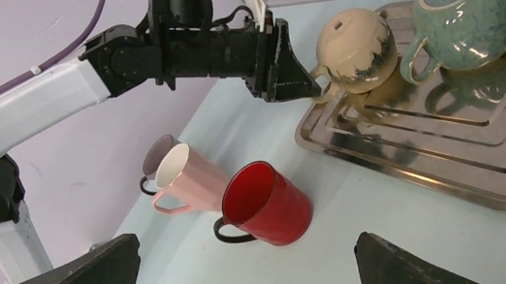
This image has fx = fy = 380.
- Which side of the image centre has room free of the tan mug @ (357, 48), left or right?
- Left.
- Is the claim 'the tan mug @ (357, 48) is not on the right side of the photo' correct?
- No.
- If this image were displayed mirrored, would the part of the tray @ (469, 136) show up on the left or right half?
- Left.
